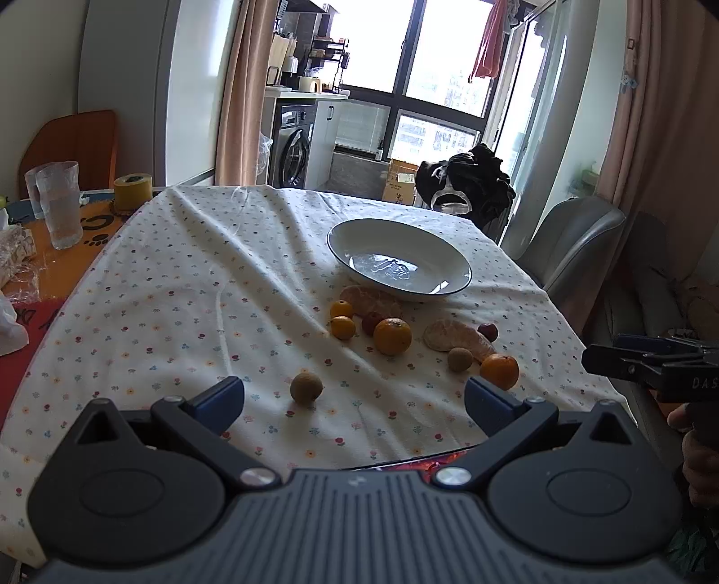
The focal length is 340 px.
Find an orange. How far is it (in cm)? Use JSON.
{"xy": [393, 333], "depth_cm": 33.2}
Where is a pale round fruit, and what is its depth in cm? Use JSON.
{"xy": [305, 388], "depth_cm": 26.9}
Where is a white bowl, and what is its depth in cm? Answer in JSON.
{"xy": [400, 258], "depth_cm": 51.6}
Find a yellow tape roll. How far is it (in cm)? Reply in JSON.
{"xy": [133, 189], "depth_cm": 49.6}
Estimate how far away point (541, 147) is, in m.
1.216
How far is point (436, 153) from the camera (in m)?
2.819
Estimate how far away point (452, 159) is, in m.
1.384
